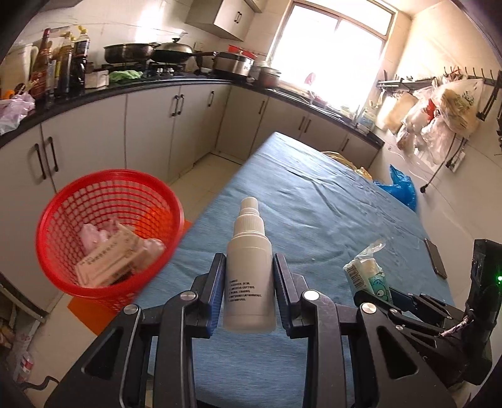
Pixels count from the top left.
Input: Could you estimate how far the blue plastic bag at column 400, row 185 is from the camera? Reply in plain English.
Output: Close to 85.4 cm.
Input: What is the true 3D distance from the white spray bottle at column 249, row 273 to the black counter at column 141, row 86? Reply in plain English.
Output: My estimate is 87.2 cm.
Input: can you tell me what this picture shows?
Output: it's a kitchen with a blue-covered table, a white bottle between black gripper jaws, a red basket, pots on a dark counter and bags hanging on the right wall.
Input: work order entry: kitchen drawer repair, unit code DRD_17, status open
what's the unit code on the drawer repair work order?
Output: the unit code is DRD_17.
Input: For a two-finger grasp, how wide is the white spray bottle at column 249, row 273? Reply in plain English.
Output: That'd be about 2.6 cm.
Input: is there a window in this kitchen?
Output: yes, there's a bright window above the counter.
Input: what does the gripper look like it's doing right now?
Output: it seems to be picking up or holding a white bottle at the table.
